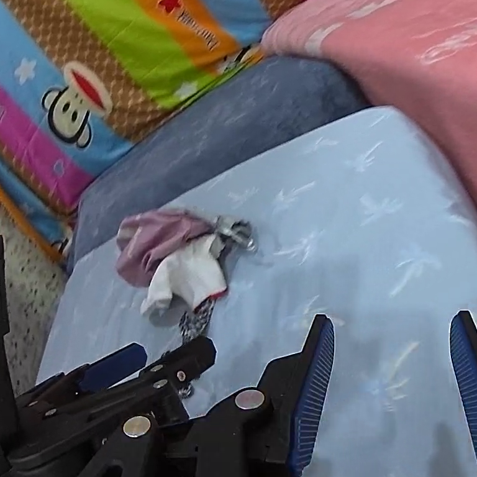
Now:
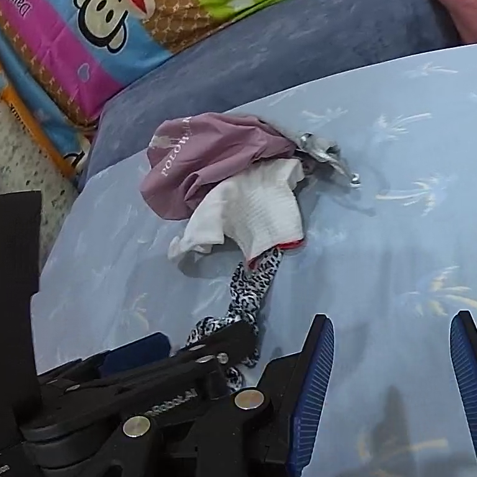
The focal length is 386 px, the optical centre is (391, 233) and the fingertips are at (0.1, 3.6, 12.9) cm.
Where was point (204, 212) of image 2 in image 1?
[157, 278]
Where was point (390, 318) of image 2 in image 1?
[277, 336]
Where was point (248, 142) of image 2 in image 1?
[179, 228]
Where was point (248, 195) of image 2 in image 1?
[186, 264]
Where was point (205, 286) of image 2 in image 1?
[168, 332]
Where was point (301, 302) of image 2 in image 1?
[227, 335]
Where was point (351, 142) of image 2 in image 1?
[259, 215]
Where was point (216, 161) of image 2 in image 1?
[160, 243]
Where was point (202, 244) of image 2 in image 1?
[159, 300]
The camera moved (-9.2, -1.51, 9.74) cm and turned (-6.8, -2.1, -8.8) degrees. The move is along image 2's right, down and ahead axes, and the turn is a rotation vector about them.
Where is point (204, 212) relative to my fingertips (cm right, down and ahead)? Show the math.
Match in image 1: (157, 278)
Lens distortion: too large to triangulate
Depth ≈ 23.2 cm
Right of the camera ≈ -12.3 cm
Down from the camera ≈ -1.4 cm
Offset = (right, down, depth) − fingertips = (-12.3, -1.4, 23.2) − (0.1, 3.6, 12.9) = (-12.4, -5.0, 10.3) cm
Would closing now pinch that exact spot? no
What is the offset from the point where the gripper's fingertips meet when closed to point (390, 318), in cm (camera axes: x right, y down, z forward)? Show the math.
Match in image 1: (277, 336)
Lens distortion: too large to triangulate
Depth ≈ 21.7 cm
Right of the camera = (x − centre x) × depth ÷ focal length = (390 − 391) × 21.7 ÷ 386 = -0.1 cm
Down from the camera = (y − centre y) × depth ÷ focal length = (318 − 233) × 21.7 ÷ 386 = 4.8 cm
Offset = (right, down, depth) − fingertips = (-0.1, 4.8, 21.7) − (0.1, 3.6, 12.9) = (-0.2, 1.2, 8.8) cm
Would closing now pinch that exact spot? no
